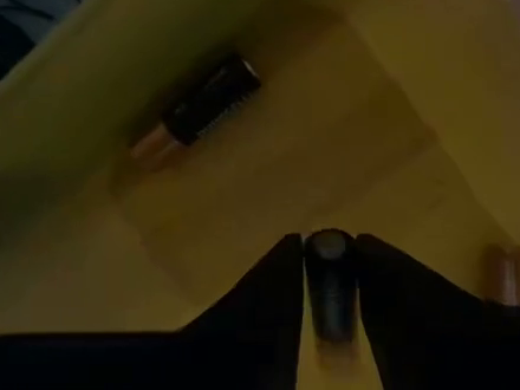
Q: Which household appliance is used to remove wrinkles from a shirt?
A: An iron
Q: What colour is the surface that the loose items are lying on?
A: It is a yellowish brown.
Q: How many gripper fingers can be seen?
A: Two gripper fingers can be seen.
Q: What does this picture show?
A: It is a dim view into a yellowish container with batteries in it and a dark gripper reaching in from the bottom edge.
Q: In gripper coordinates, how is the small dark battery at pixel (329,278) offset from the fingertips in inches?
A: left: 0.0 inches, down: 0.1 inches, back: 0.3 inches
